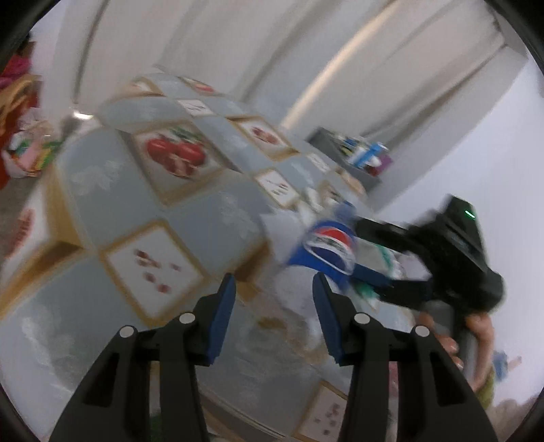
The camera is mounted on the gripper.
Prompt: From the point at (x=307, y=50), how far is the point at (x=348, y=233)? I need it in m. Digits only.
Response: 0.941

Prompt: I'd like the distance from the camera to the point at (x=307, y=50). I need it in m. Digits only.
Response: 0.669

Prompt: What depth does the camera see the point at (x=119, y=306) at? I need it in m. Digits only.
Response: 0.105

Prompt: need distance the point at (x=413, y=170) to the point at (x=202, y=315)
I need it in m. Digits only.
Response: 1.540

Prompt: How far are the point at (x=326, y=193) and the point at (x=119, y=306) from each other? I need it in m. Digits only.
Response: 0.369

